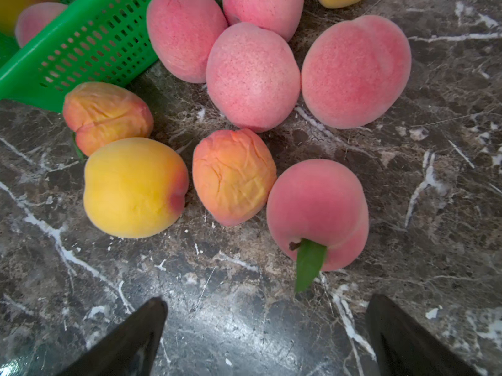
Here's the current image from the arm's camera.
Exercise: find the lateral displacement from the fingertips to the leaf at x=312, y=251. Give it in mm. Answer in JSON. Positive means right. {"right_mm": 27}
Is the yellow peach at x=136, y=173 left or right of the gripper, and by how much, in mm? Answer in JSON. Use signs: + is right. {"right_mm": -101}
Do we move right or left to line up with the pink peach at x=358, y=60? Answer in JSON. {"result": "right"}
